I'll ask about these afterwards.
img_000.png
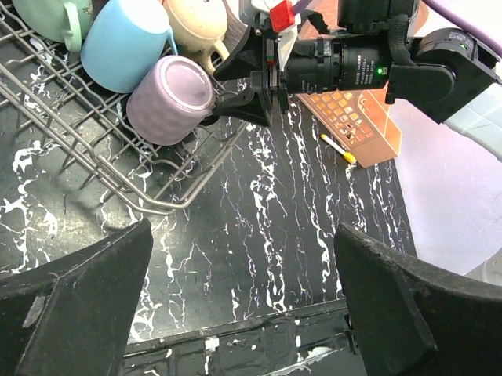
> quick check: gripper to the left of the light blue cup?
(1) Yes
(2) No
2
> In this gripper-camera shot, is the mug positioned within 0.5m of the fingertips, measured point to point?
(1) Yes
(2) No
1
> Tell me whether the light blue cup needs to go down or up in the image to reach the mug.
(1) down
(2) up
1
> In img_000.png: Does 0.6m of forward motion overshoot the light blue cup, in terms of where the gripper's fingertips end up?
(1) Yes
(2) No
1
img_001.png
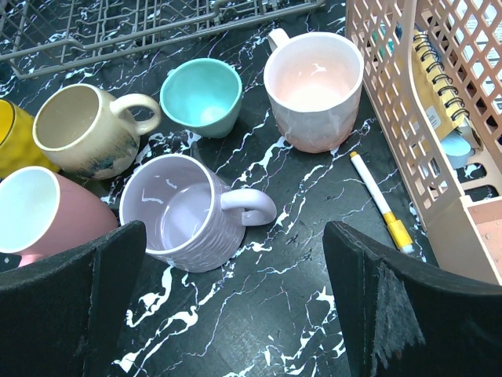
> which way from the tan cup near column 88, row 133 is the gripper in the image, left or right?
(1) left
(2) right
2
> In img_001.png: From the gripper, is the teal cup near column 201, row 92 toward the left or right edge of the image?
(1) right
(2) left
2
